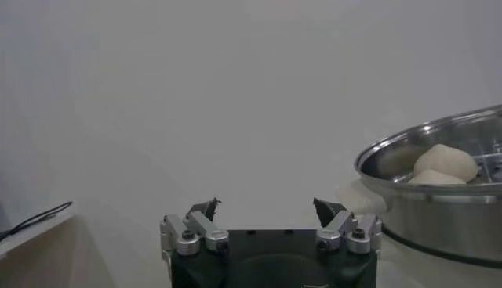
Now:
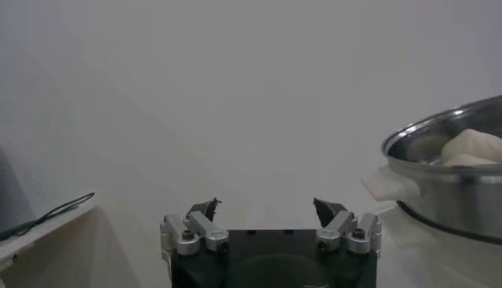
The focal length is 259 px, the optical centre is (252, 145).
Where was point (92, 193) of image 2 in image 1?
[70, 202]
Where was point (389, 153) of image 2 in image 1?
[361, 168]
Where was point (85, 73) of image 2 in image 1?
[65, 80]
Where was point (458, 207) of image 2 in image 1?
[421, 223]
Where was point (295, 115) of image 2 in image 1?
[276, 126]
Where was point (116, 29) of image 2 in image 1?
[98, 37]
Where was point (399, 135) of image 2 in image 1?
[373, 149]
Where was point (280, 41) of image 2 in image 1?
[262, 53]
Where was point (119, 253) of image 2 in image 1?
[98, 263]
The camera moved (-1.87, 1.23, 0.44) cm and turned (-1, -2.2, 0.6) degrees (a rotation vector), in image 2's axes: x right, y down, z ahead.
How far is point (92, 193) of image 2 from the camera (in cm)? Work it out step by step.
Same point in image 1: (70, 202)
Lens distortion: small
With the camera's turn undone = (70, 202) rotated by (1, 2.2, -0.6) degrees = (86, 198)
Shift in x = 86 - 92 = -6 px, too small to triangulate
Depth by eye ≈ 63.4 cm
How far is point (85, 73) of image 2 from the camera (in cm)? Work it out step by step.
Same point in image 1: (65, 80)
Lens distortion: small
With the camera's turn undone = (65, 80) rotated by (1, 2.2, -0.6) degrees = (78, 79)
Shift in x = 78 - 85 = -7 px, too small to triangulate
Depth by eye ≈ 58.0 cm
